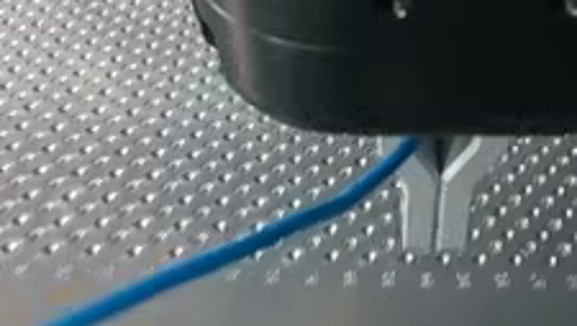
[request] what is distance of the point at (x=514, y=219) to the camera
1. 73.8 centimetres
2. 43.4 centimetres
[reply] 2
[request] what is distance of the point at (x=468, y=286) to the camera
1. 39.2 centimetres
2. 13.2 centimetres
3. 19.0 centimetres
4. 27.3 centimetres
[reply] 1
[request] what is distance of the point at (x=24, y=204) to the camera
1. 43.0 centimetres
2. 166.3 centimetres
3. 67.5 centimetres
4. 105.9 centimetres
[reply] 1
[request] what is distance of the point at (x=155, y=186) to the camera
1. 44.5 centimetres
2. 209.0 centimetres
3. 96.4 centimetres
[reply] 1
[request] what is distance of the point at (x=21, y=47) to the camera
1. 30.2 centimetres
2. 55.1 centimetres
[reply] 2
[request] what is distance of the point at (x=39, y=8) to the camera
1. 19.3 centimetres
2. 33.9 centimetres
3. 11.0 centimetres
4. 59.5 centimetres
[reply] 4
